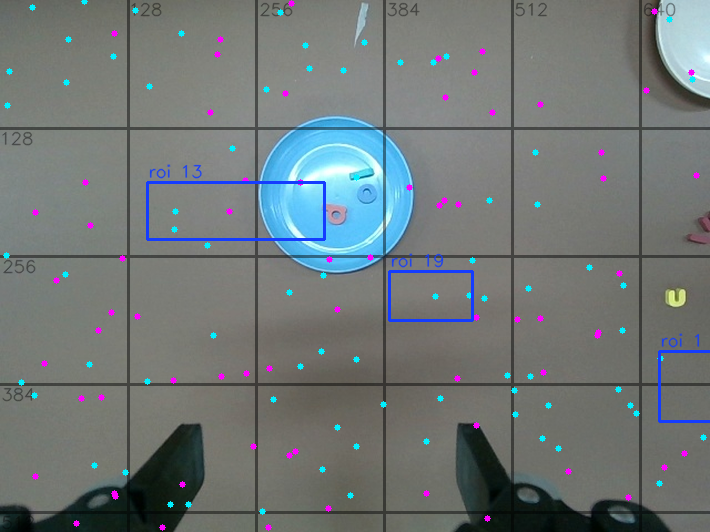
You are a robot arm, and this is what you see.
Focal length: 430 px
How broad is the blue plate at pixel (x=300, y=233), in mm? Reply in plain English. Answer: My estimate is 199 mm.
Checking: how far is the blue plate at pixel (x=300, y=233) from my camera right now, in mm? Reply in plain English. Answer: It's roughly 573 mm from the lens.
